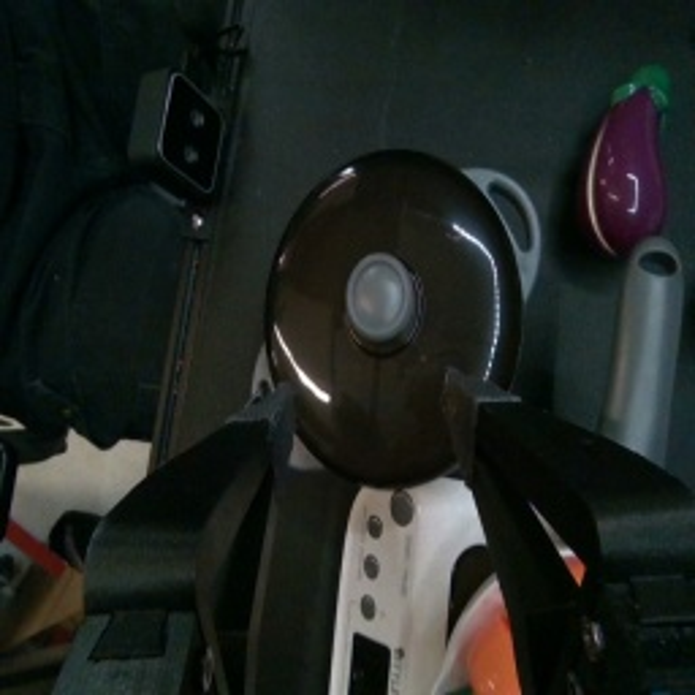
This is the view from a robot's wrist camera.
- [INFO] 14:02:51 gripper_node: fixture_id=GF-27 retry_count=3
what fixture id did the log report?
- GF-27
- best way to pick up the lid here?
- Grip it by the centre knob
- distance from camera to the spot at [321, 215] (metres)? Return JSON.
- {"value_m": 0.202}
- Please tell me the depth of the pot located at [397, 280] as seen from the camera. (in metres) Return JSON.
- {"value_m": 0.170}
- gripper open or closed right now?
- Open
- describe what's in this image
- A gripper is reaching over a dark glossy lid with a grey knob, with a white appliance with buttons below it and a toy eggplant and a grey handle off to the right.
